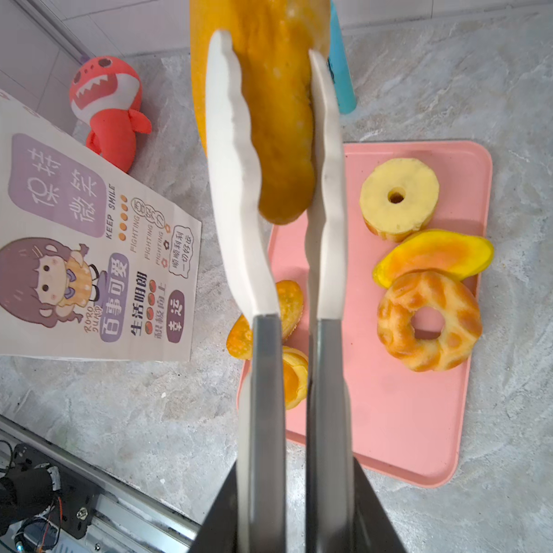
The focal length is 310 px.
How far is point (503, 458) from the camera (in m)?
0.321
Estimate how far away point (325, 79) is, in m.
0.098
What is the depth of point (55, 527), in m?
0.471
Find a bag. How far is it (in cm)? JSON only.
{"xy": [61, 240], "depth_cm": 29.8}
